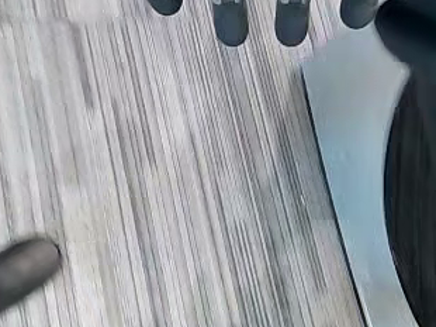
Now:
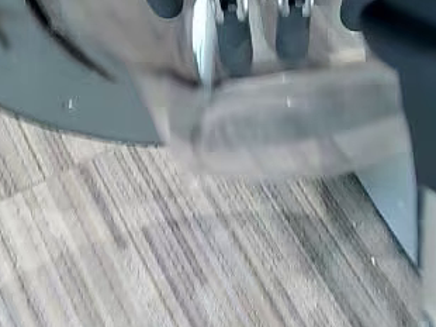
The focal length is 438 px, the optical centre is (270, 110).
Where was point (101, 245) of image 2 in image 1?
[70, 98]
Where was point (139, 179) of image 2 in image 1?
[123, 58]
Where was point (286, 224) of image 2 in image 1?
[238, 141]
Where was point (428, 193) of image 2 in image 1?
on the gripper
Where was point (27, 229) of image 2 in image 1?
[7, 58]
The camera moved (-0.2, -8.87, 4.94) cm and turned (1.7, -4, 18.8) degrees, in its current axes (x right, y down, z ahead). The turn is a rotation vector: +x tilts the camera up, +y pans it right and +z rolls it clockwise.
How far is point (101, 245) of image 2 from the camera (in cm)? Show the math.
In image 1: (70, 98)
Lens distortion: small
Corrected for the turn = (70, 98) rotated by (-1.7, 4, -18.8) degrees = (114, 169)
Disparity in y = 169 - 245 = -76 px
Pixels from centre = 169 - 110 = 59 px
Depth = (focal length × move down - pixels from centre × move ahead) / disparity = (438 × (-8.87) - 59 × 4.94) / (-76) = (-3885.06 - 291.46) / (-76) = -4176.52 / (-76) = 55.0 cm
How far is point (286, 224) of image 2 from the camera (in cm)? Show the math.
In image 1: (238, 141)
Lens distortion: small
Corrected for the turn = (238, 141) rotated by (-1.7, 4, -18.8) degrees = (282, 158)
Disparity in y = 158 - 224 = -66 px
Pixels from centre = 158 - 110 = 48 px
Depth = (focal length × move down - pixels from centre × move ahead) / disparity = (438 × (-8.87) - 48 × 4.94) / (-66) = (-3885.06 - 237.12) / (-66) = -4122.18 / (-66) = 62.5 cm
